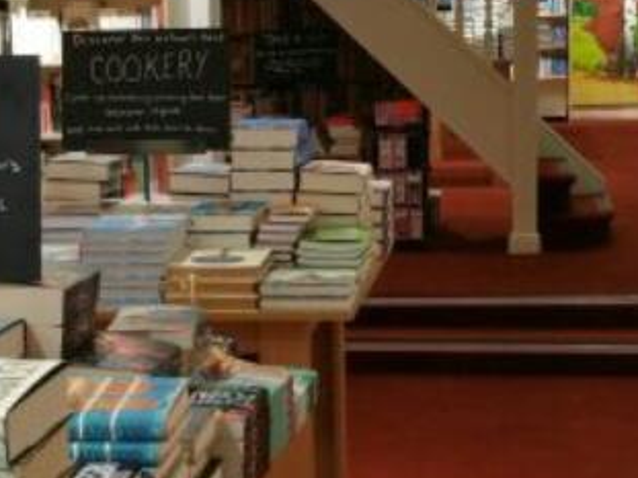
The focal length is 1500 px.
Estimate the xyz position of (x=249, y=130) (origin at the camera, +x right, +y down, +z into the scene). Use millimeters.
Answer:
(-207, -320, 4415)

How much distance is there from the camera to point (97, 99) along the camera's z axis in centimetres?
429

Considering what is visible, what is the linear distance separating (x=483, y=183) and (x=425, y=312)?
464cm

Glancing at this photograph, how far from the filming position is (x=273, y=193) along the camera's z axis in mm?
4450

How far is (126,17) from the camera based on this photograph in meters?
7.20

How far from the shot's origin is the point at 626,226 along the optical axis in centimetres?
948

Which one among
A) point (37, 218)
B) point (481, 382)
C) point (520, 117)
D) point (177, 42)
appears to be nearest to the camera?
point (37, 218)

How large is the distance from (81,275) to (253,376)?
490mm

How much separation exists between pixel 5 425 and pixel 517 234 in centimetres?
742

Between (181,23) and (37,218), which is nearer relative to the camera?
(37,218)

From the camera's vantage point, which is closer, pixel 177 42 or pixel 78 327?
pixel 78 327

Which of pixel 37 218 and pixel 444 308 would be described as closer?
pixel 37 218

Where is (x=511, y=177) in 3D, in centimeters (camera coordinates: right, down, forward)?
(111, -36, 875)

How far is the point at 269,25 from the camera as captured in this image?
30.9ft

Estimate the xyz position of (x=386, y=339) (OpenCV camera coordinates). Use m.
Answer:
(0.31, 0.47, 6.99)

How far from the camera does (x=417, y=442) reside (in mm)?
5738

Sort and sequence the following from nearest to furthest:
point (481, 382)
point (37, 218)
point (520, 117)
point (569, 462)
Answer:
1. point (37, 218)
2. point (569, 462)
3. point (481, 382)
4. point (520, 117)

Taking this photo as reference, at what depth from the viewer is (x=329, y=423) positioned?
440cm

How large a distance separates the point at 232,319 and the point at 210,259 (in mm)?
179

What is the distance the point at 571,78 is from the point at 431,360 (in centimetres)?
1224

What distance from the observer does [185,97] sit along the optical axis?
4284 mm

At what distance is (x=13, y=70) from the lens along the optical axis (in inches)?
88.7

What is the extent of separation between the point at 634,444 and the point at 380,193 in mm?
1677
